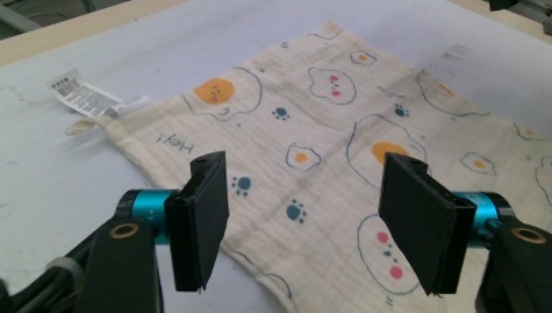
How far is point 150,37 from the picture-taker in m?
0.321

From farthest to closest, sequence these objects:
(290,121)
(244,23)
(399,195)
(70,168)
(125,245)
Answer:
(244,23)
(290,121)
(70,168)
(399,195)
(125,245)

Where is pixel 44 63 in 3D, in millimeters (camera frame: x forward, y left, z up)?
(279, 220, 88)

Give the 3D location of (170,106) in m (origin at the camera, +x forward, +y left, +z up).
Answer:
(0.261, 0.093, 0.044)

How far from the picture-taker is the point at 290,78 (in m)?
0.303

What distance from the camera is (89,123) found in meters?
0.241

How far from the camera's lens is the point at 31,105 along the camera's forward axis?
0.246 m

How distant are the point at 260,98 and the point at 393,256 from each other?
174 mm

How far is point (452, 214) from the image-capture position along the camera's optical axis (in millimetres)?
70

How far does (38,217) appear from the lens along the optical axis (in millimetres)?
189

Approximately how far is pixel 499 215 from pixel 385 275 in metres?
0.132

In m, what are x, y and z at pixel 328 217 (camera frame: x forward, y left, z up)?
(0.211, -0.038, -0.043)

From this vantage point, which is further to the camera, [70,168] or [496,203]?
[70,168]

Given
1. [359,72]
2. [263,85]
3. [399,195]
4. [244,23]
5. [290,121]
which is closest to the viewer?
[399,195]

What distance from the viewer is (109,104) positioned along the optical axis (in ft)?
0.838

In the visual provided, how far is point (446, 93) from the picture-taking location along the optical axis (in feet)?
1.036

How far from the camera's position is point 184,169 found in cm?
22.2

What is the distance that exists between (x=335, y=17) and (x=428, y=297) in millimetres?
345

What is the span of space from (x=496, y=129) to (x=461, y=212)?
28.2 cm

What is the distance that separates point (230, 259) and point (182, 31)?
0.868 ft

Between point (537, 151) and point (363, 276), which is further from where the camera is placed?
point (537, 151)

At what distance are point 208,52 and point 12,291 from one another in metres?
0.252

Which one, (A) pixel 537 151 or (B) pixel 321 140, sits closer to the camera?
(B) pixel 321 140
